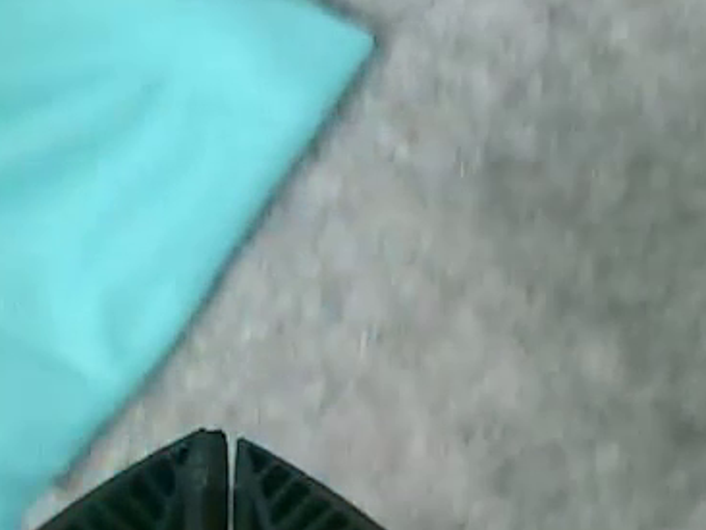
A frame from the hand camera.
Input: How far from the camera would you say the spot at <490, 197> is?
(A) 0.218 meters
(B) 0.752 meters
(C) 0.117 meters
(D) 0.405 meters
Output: A
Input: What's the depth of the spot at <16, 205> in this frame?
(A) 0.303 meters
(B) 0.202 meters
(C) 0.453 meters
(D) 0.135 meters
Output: B
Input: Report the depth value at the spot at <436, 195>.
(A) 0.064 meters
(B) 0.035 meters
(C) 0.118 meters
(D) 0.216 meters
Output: D
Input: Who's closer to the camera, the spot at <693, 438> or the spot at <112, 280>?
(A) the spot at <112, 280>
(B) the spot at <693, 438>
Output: A
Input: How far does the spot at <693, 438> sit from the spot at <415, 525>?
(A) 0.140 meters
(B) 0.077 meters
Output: B
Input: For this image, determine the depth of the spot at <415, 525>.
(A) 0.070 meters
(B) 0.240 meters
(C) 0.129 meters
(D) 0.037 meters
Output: B
